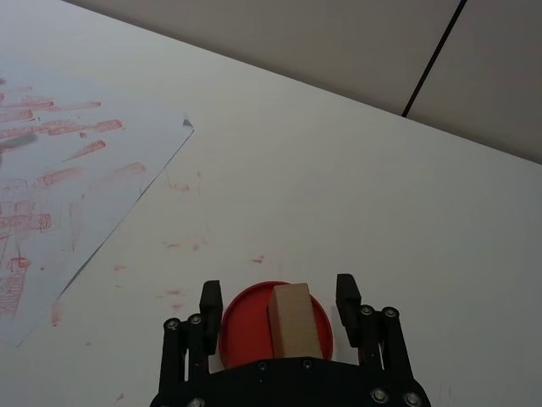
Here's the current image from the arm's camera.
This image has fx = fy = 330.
**Need depth of the surface at (69, 185) from the camera.
a: 399 mm b: 239 mm**
b

**is the table near (406, 194) closer than 100 mm to the camera
a: Yes b: No**
b

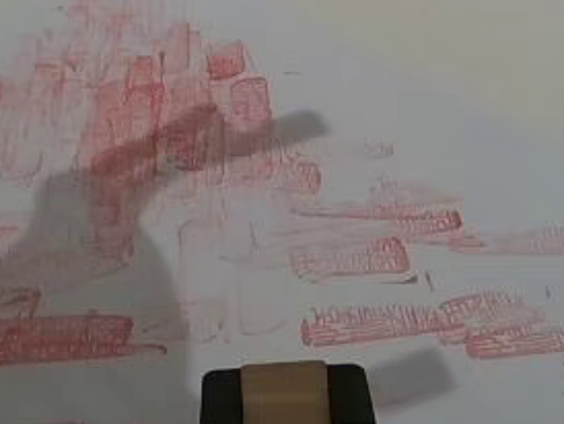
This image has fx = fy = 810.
**Need depth of the paper near (21, 371) from the camera.
a: 72 mm b: 43 mm c: 203 mm d: 121 mm**
c

**is the surface at (406, 373) closer than 80 mm to the camera
a: Yes b: No**
b

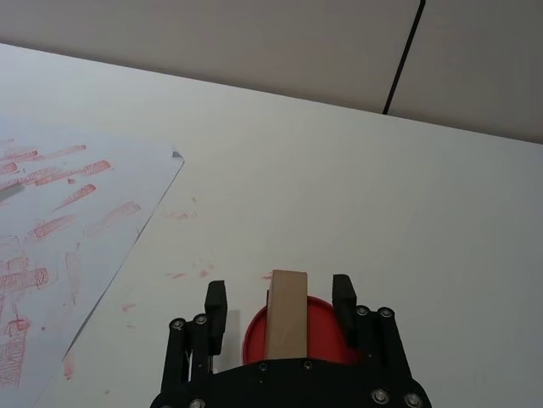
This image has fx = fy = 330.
**Need depth of the surface at (515, 300) from the camera.
a: 227 mm b: 49 mm c: 23 mm d: 105 mm**
a

**is the surface at (70, 136) closer than 100 mm to the camera
a: Yes b: No**
b

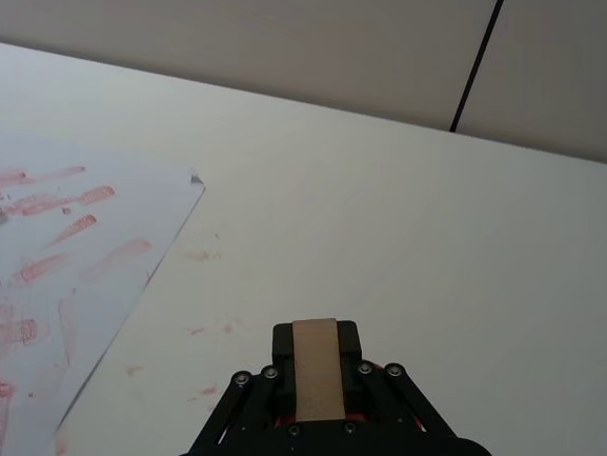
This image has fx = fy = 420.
**Need depth of the surface at (604, 206) from the camera.
a: 642 mm b: 307 mm c: 70 mm d: 147 mm**
b

**is the stamp near (317, 368) closer than 360 mm to the camera
a: Yes b: No**
a

